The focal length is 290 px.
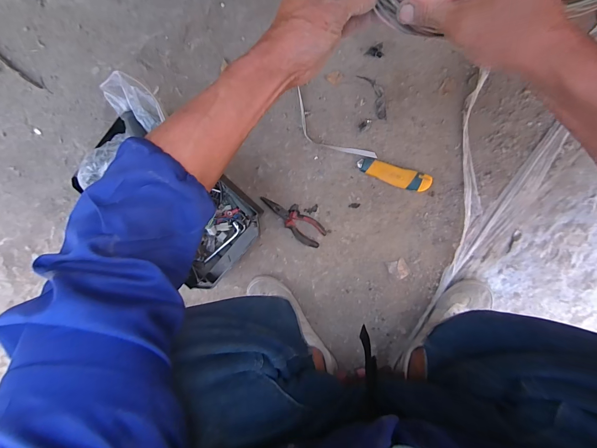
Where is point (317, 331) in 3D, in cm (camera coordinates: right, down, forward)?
(4.2, 24.5, 66.9)

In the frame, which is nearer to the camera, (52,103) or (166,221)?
(166,221)

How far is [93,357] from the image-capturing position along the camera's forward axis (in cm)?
18.6

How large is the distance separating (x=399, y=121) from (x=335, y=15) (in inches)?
15.79

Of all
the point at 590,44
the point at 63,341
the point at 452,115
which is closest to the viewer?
the point at 63,341

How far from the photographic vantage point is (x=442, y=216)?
2.070ft

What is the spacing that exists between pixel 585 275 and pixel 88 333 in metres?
0.88

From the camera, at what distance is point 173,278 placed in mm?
290

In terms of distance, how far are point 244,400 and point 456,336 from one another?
14.31 inches

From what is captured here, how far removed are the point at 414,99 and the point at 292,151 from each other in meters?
0.28

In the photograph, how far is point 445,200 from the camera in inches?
24.63

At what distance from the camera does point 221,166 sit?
295mm

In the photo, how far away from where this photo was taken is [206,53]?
0.62 meters

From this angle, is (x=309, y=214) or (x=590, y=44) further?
(x=309, y=214)

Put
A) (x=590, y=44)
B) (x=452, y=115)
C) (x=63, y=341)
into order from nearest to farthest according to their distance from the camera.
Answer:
1. (x=63, y=341)
2. (x=590, y=44)
3. (x=452, y=115)

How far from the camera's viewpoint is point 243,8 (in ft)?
1.99

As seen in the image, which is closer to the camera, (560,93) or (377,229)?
(560,93)

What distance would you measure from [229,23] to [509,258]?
0.78 m

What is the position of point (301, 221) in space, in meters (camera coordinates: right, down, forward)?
(0.007, -0.005, 0.643)

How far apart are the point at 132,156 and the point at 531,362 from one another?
1.485 ft

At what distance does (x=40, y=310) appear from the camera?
7.79 inches

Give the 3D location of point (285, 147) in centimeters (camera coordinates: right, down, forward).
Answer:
(-2.7, -16.5, 63.0)

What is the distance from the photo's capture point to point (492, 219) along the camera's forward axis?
24.65 inches
